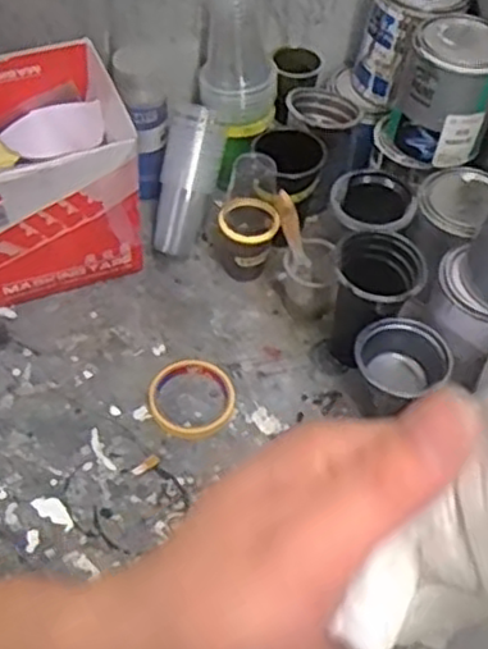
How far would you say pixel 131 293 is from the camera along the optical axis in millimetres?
979

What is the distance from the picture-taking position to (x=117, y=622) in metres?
0.234

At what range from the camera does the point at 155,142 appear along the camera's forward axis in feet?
3.289

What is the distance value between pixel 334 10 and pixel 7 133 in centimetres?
43.7

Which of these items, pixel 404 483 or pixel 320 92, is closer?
pixel 404 483

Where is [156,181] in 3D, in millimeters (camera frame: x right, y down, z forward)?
(-112, -183, 1021)

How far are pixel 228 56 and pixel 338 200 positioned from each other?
219 millimetres

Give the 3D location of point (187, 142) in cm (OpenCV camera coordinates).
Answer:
(-6.9, -22.0, 96.9)

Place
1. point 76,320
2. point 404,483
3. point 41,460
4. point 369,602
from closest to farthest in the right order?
1. point 404,483
2. point 369,602
3. point 41,460
4. point 76,320

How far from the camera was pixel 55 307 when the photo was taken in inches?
37.75

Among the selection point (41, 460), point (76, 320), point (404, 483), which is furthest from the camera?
point (76, 320)

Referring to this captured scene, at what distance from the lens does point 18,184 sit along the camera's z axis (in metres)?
0.820

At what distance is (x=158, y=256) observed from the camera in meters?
1.019

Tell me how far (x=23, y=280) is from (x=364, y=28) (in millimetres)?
515

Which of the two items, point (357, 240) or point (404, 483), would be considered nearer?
point (404, 483)

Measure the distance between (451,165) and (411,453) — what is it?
2.544ft

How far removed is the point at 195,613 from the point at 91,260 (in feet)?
2.488

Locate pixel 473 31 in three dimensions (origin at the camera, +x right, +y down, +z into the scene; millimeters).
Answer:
(246, -317, 882)

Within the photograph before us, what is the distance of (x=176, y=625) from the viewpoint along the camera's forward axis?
0.226 meters

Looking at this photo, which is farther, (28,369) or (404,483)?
(28,369)

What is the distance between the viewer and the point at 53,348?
933 millimetres

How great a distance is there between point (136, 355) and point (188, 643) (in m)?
0.715

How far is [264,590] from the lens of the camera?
218 millimetres
